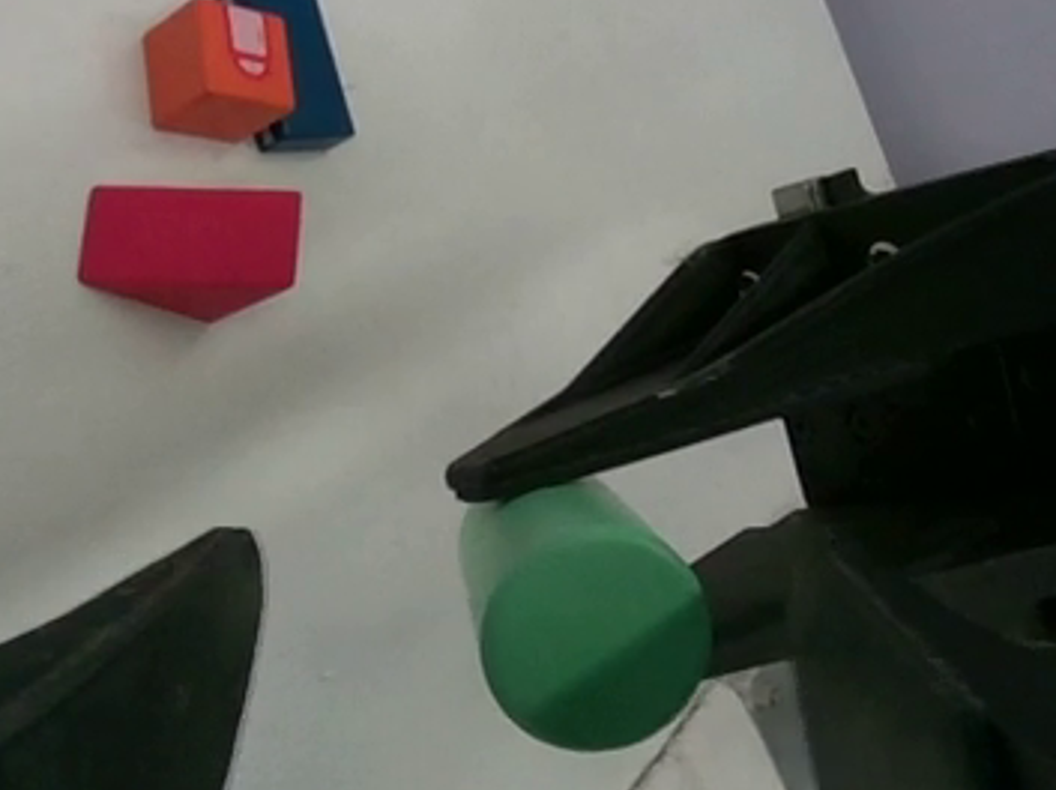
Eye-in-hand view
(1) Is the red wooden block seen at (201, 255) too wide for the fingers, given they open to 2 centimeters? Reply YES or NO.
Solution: YES
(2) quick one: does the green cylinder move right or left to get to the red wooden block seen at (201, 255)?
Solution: left
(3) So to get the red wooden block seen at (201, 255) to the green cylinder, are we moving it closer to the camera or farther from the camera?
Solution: closer
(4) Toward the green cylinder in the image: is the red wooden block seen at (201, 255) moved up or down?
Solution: down
